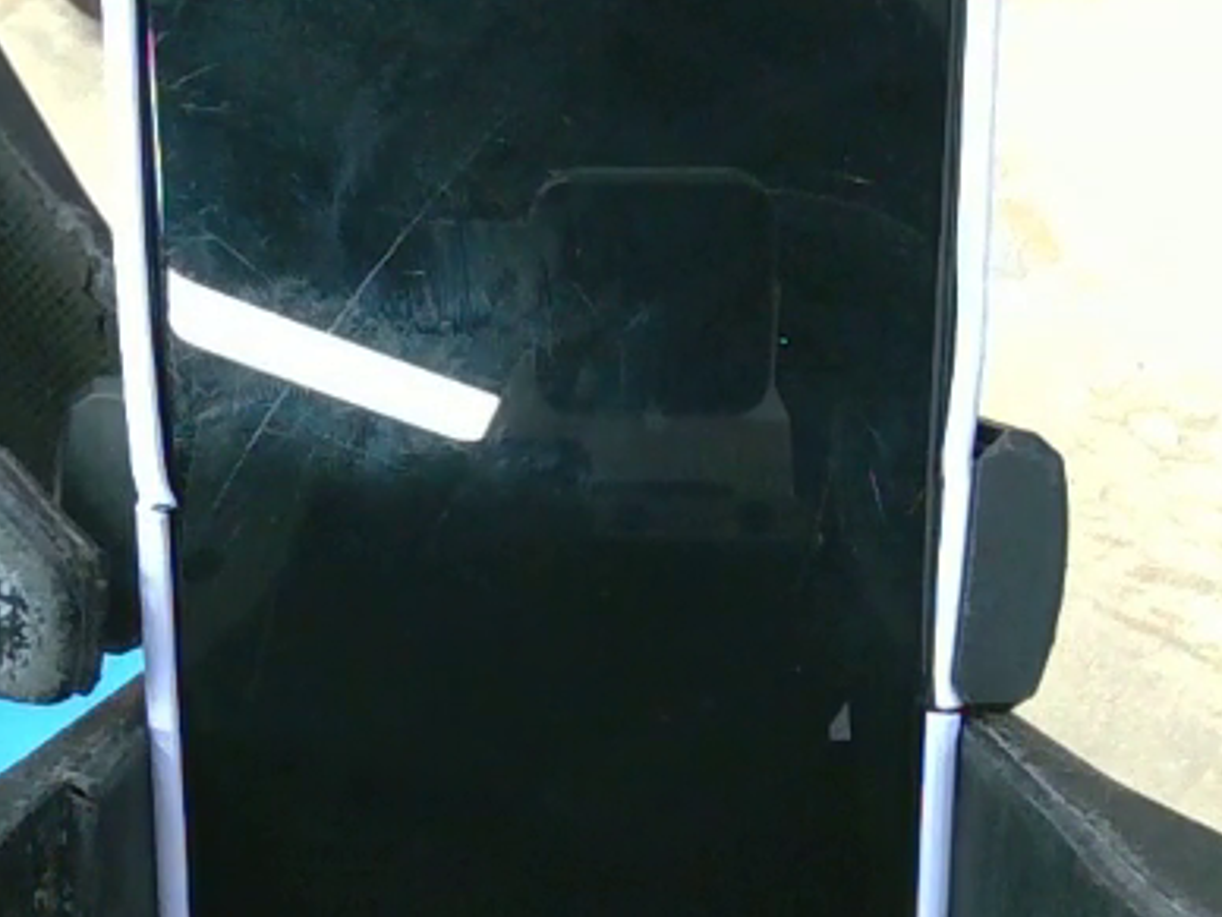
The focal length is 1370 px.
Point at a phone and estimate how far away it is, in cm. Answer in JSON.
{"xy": [552, 33], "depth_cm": 11.2}
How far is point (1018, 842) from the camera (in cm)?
11.0
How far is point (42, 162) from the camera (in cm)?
14.4
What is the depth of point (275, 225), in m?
0.115
